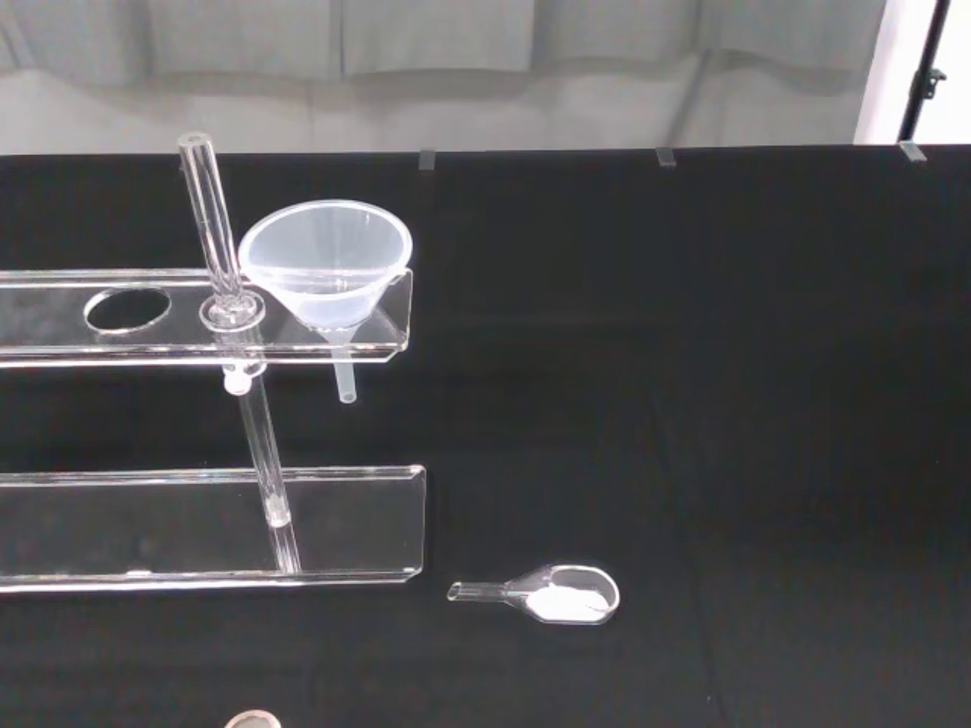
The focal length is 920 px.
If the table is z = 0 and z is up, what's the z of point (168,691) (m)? approx. 0.000 metres
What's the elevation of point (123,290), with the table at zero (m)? approx. 0.192 metres
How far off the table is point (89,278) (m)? approx. 0.195 metres
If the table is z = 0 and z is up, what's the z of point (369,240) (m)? approx. 0.213 metres
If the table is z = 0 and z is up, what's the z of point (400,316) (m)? approx. 0.185 metres
